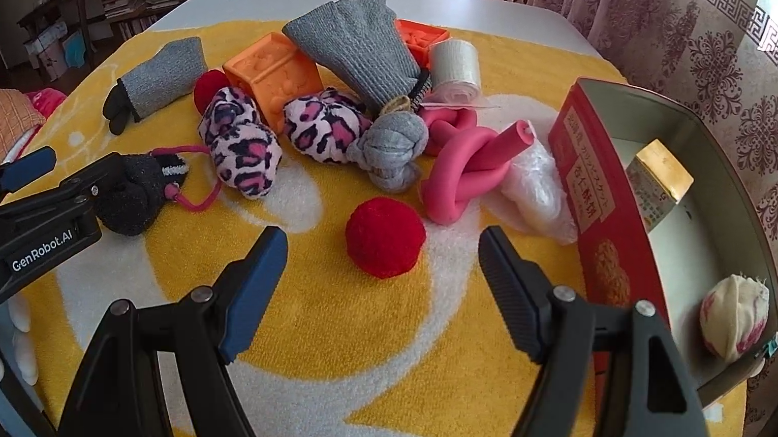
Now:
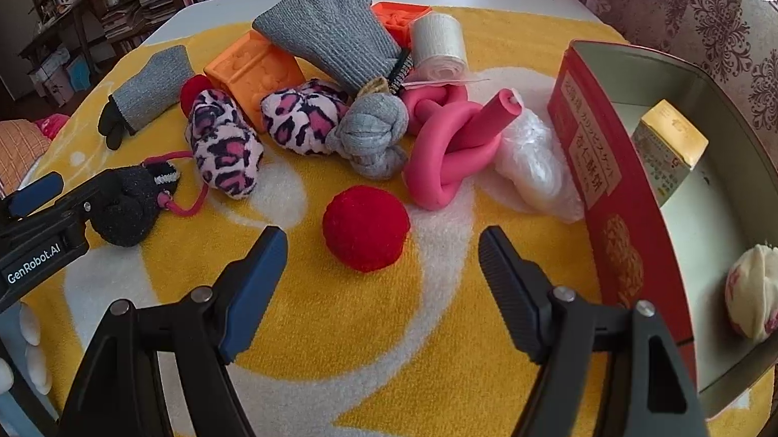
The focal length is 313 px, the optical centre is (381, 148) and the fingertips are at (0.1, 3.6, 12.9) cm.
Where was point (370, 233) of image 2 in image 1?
[395, 242]
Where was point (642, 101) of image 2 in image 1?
[637, 138]
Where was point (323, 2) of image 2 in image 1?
[354, 16]
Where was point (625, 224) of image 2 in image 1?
[615, 247]
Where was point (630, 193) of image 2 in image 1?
[621, 220]
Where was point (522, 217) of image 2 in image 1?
[522, 236]
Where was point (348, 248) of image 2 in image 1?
[372, 255]
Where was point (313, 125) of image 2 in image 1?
[335, 134]
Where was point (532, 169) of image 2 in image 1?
[537, 193]
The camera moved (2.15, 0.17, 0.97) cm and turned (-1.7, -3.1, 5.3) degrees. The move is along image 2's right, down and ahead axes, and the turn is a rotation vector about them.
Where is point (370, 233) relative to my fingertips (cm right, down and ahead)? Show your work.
In image 1: (395, 242)
Lens distortion: small
Without the rotation = (395, 242) rotated by (1.7, 3.1, -5.3) degrees = (420, 230)
Disparity in x = 420 - 370 = 50 px
Pixels from centre = 420 - 381 = 39 px
Depth = (focal length × move right - pixels from centre × move ahead) / disparity = (313 × 2.15 - 39 × 0.97) / 50 = (672.95 - 37.83) / 50 = 635.12 / 50 = 12.7 cm
Right of the camera = (x - centre x) × depth / focal length = (370 - 381) × 12.7 / 313 = -0.4 cm
Down from the camera = (y - centre y) × depth / focal length = (233 - 148) × 12.7 / 313 = 3.4 cm
From the fingertips = (right, down, depth) - fingertips = (-0.4, 3.4, 12.7) - (0.1, 3.6, 12.9) = (-0.5, -0.2, -0.2) cm
Between the fingers? yes
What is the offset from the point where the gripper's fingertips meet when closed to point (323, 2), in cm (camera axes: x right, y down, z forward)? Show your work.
In image 1: (354, 16)
Lens distortion: too large to triangulate
Estimated depth ≈ 18.0 cm
Right of the camera ≈ -3.7 cm
Down from the camera ≈ -9.2 cm
From the fingertips = (right, down, depth) - fingertips = (-3.7, -9.2, 18.0) - (0.1, 3.6, 12.9) = (-3.8, -12.8, 5.1) cm
Between the fingers? no
